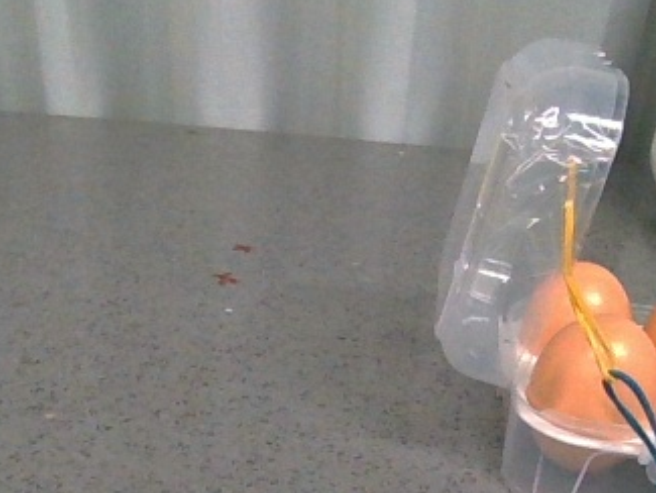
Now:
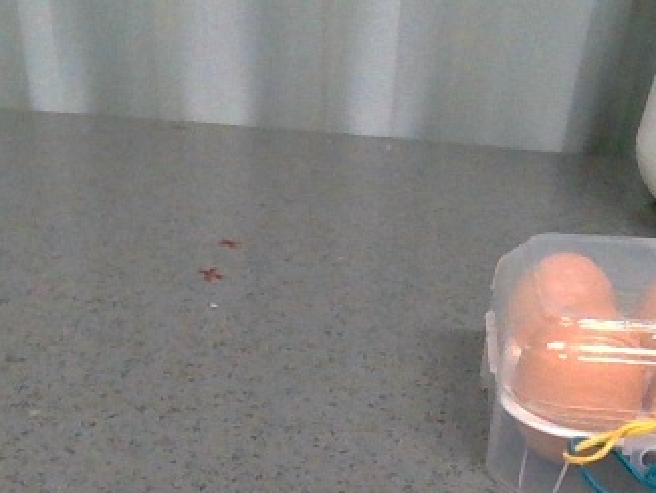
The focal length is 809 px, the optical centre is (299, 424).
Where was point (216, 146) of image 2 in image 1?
[230, 150]
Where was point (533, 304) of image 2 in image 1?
[547, 312]
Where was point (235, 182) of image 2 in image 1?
[249, 187]
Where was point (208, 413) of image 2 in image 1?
[223, 417]
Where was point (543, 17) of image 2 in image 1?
[559, 23]
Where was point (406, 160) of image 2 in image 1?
[420, 166]
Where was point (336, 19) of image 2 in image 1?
[350, 24]
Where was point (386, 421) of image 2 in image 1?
[400, 427]
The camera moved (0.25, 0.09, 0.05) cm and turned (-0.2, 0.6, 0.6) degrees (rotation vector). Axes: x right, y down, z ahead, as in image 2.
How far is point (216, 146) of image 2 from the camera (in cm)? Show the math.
In image 1: (230, 150)
Lens distortion: small
Corrected for the turn = (230, 150) rotated by (0.2, -0.6, -0.6) degrees = (218, 147)
Shift in x = 218 − 216 = 2 px, too small to triangulate
Depth by eye ≈ 67.2 cm
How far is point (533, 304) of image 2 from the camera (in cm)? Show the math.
In image 1: (547, 312)
Lens distortion: small
Corrected for the turn = (547, 312) rotated by (0.2, -0.6, -0.6) degrees = (537, 307)
Shift in x = 537 − 533 = 4 px, too small to triangulate
Depth by eye ≈ 28.6 cm
